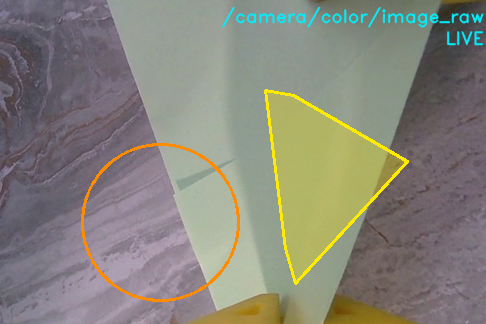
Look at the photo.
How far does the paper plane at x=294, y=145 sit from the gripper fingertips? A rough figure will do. Roughly 49 millimeters
